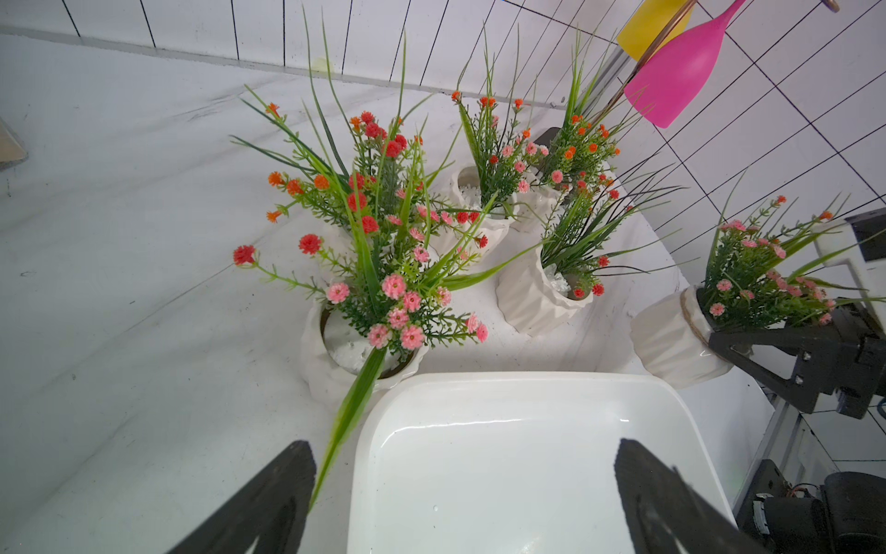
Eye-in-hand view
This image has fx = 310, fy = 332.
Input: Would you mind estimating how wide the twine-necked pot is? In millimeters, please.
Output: 75 mm.
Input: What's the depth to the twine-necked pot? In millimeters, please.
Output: 326 mm.
